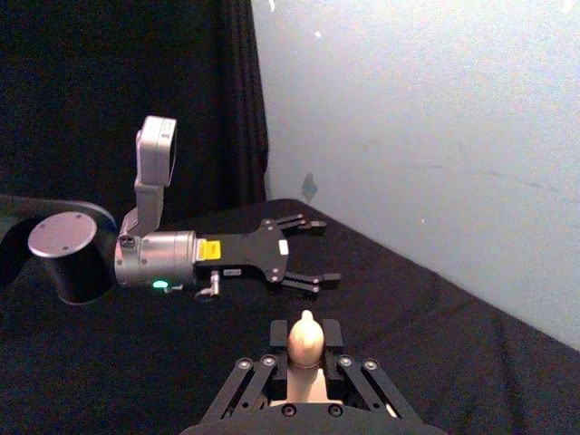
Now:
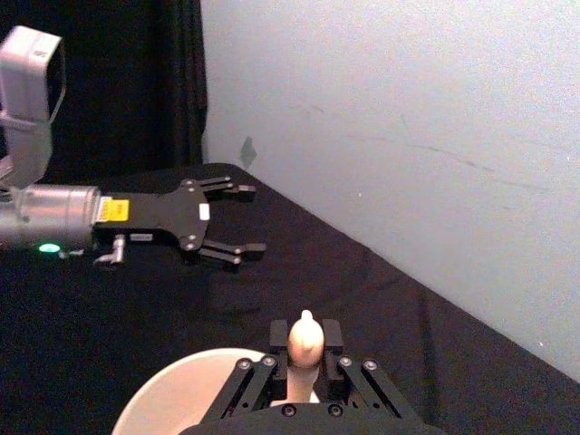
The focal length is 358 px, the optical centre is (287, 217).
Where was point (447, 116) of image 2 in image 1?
[505, 141]
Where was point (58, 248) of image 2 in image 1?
[166, 284]
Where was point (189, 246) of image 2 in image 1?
[274, 279]
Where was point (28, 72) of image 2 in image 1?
[158, 150]
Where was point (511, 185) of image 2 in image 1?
out of view
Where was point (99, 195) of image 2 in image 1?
[195, 238]
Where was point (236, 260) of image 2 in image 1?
[315, 289]
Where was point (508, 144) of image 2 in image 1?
[573, 163]
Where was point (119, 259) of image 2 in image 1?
[216, 292]
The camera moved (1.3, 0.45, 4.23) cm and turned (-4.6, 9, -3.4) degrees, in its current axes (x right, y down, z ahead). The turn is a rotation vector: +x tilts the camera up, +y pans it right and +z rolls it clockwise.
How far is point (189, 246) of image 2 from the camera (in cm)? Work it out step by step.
Same point in image 1: (274, 279)
Lens distortion: small
With the camera's turn undone = (274, 279) rotated by (4.6, -9, 3.4) degrees = (214, 248)
Shift in x = 214 − 189 = 25 px
Pixels from centre = 214 − 287 = -73 px
Depth = (focal length × move right − pixels from centre × move ahead) / shift = (358 × 1.3 − (-73) × 4.23) / 25 = (465.4 − (-308.79)) / 25 = 774.19 / 25 = 31.0 cm
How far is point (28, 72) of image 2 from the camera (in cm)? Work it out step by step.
Same point in image 1: (158, 150)
Lens distortion: small
With the camera's turn undone = (158, 150) rotated by (4.6, -9, 3.4) degrees = (92, 103)
Shift in x = 92 − 28 = 64 px
Pixels from centre = 92 − 287 = -195 px
Depth = (focal length × move right − pixels from centre × move ahead) / shift = (358 × 1.3 − (-195) × 4.23) / 64 = (465.4 − (-824.85)) / 64 = 1290.25 / 64 = 20.2 cm
